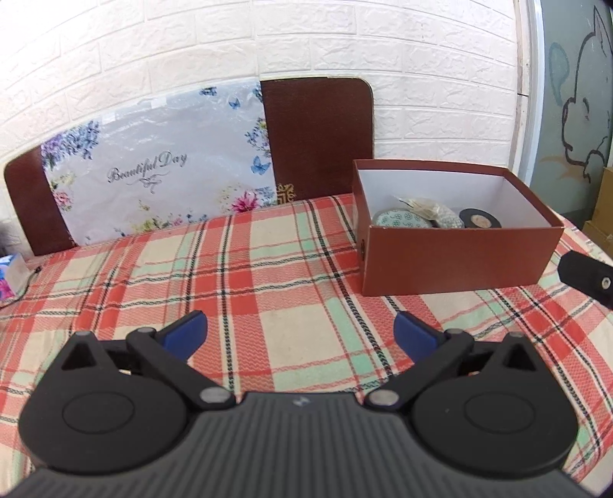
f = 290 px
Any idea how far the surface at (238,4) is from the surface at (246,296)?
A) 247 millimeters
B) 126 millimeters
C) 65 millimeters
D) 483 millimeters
D
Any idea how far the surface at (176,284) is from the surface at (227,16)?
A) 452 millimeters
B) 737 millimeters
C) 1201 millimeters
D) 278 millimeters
A
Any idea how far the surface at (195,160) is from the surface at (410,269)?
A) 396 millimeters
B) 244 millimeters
A
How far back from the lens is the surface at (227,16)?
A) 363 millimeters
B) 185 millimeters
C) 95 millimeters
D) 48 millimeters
A
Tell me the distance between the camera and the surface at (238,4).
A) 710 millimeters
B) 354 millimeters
B
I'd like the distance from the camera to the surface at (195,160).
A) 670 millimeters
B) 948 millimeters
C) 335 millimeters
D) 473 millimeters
D
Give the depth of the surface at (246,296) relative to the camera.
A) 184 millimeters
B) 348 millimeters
B
